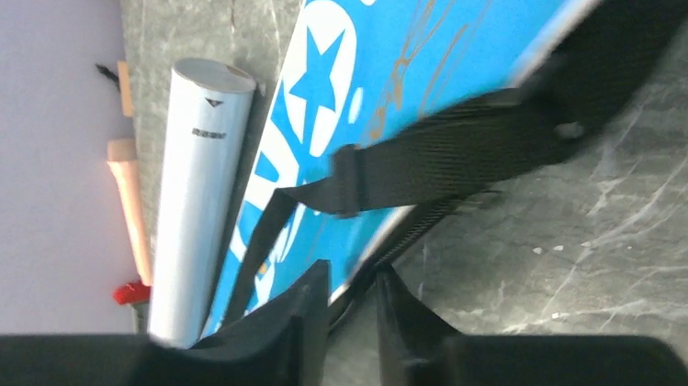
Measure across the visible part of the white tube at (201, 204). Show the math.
Real span ≈ 6.0 cm
Endpoints: (160, 196), (226, 210)
Span in the image = √((226 − 160)² + (210 − 196)²) = 67 px
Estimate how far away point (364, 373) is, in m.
0.324
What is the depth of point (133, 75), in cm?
53.1
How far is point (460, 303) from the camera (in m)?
0.248
